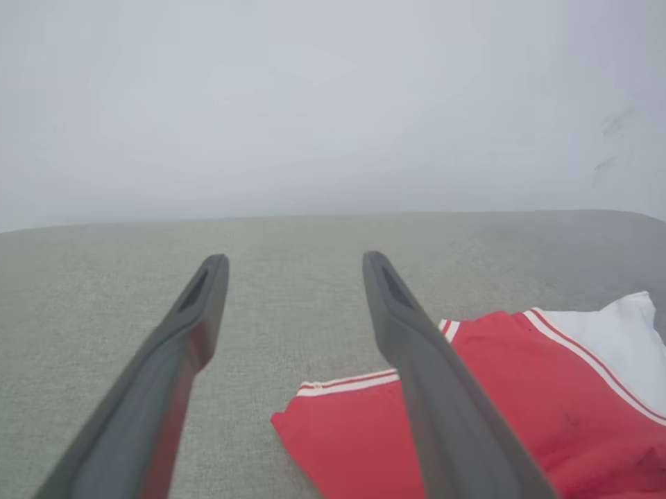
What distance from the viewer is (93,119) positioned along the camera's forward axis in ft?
1.67

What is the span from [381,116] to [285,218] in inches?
10.87

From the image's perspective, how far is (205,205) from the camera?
630 mm

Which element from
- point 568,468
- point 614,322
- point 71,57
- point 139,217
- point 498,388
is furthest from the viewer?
point 139,217

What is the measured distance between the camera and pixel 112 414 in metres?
0.06

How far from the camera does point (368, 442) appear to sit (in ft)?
0.69

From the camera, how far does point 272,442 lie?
0.22 meters

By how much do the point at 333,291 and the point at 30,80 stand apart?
1.832 ft

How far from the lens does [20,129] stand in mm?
494

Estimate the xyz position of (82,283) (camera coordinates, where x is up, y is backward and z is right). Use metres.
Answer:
(-0.035, -0.325, -0.254)

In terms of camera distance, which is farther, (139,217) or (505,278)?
(139,217)

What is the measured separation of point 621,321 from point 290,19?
0.55 metres

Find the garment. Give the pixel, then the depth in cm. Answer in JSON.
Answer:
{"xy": [515, 409], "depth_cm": 24.0}

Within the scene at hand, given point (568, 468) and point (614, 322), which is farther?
point (614, 322)

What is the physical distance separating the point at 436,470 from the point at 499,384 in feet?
0.77

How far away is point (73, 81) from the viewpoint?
1.552ft

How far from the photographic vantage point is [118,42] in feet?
1.50

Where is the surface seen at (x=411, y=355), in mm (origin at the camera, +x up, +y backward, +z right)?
(-22, -73, 16)
